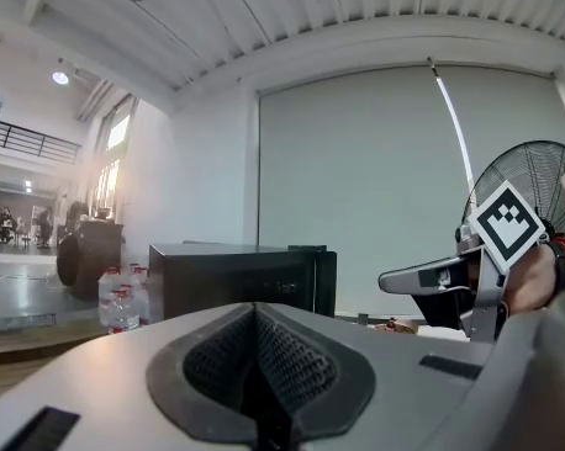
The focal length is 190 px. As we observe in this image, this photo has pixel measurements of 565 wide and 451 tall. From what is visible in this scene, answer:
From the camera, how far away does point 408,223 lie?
140.8 centimetres

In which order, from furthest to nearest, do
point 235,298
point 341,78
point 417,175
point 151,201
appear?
point 151,201
point 341,78
point 417,175
point 235,298

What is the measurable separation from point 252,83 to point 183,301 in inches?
92.14

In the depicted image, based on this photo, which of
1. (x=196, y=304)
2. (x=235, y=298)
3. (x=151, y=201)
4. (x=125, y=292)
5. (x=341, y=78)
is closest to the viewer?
(x=196, y=304)

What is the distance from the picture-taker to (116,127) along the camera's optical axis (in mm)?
3890

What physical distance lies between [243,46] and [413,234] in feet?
8.278

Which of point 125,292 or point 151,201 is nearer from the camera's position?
point 125,292

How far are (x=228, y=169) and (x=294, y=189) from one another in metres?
0.663

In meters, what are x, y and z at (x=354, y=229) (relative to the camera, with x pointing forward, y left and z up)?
(1.552, -0.604, -0.039)

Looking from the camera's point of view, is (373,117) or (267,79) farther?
(267,79)

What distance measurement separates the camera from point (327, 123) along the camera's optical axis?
5.491 feet

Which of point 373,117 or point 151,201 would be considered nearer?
point 373,117

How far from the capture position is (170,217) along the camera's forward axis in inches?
77.33

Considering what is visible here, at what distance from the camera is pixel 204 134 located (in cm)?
188.4

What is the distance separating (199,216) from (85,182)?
6.506 metres

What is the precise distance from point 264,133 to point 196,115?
0.964 meters

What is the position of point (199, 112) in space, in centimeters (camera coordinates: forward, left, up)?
(196.0, 101.5, 142.9)

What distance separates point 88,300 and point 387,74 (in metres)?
4.045

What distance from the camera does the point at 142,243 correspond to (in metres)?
2.157

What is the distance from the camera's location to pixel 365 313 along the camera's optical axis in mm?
1474

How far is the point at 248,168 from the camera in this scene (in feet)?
5.609

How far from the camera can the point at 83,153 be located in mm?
4162

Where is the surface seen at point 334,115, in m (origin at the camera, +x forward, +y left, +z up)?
(1.652, -0.538, 1.062)
